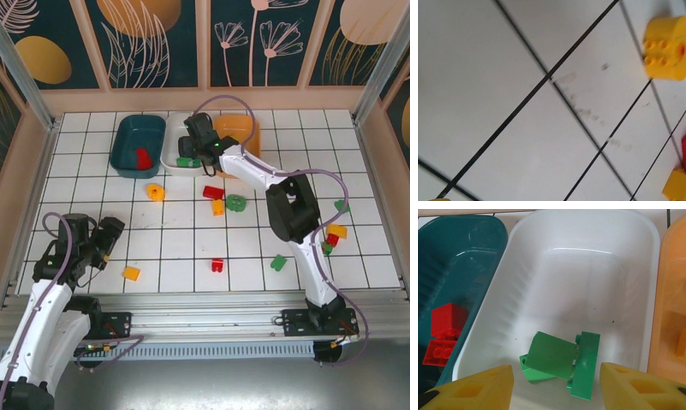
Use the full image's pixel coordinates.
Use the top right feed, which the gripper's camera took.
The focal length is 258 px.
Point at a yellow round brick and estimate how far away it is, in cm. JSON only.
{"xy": [668, 47], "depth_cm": 24.0}
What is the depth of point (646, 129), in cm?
29.8
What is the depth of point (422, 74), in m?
0.139
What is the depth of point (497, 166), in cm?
18.2
